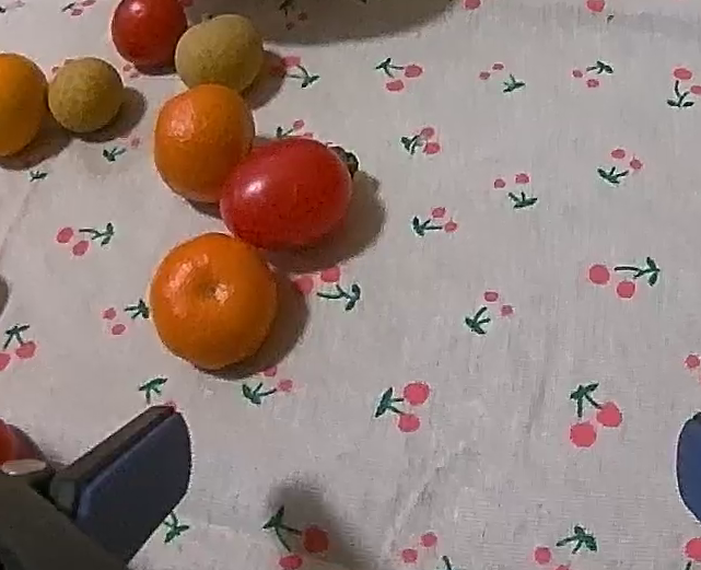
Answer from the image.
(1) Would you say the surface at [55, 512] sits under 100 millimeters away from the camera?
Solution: yes
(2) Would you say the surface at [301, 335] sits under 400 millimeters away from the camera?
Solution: yes
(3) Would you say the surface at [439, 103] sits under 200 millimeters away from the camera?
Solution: no
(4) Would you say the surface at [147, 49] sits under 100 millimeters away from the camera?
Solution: no
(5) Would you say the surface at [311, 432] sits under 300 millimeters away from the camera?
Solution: yes
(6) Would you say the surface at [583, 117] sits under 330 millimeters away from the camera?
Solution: yes
